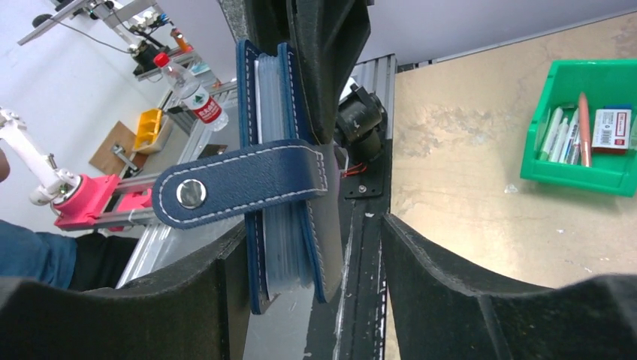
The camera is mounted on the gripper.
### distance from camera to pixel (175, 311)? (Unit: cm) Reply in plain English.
Seen from the camera, pixel (175, 311) lies at a depth of 6.2 cm.

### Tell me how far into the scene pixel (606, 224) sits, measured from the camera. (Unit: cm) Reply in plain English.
The camera is separated from pixel (606, 224) by 39.8 cm.

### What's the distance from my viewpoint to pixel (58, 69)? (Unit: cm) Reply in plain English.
Pixel (58, 69) sits 226.6 cm from the camera.

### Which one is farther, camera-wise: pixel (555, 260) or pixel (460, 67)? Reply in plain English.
Of pixel (555, 260) and pixel (460, 67), the camera is farther from pixel (460, 67).

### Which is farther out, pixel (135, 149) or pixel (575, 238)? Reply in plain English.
Between pixel (135, 149) and pixel (575, 238), the object deeper in the scene is pixel (135, 149).

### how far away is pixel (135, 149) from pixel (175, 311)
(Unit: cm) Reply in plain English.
As the crow flies, pixel (175, 311) to pixel (135, 149) is 314.8 cm.

